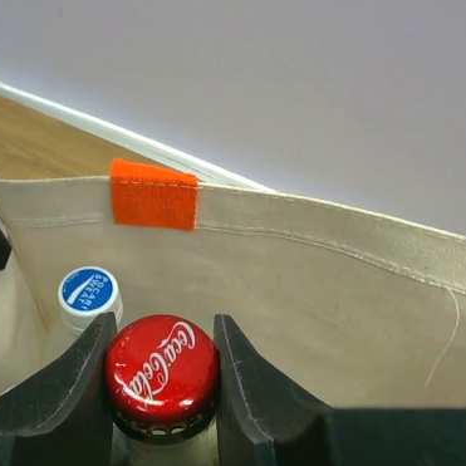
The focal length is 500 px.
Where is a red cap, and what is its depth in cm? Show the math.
Position in the image: (162, 366)
Endpoints: (106, 371), (217, 371)
Apparent size = 217 - 106 = 111 px
True size ≈ 2.3 cm
Depth = focal length · true size / apparent size = 500 · 2.3 / 111 = 10.4 cm
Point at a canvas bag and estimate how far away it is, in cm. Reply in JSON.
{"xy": [382, 312], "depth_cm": 25.3}
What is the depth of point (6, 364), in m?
0.23
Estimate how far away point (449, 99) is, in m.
0.41
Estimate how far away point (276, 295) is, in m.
0.27
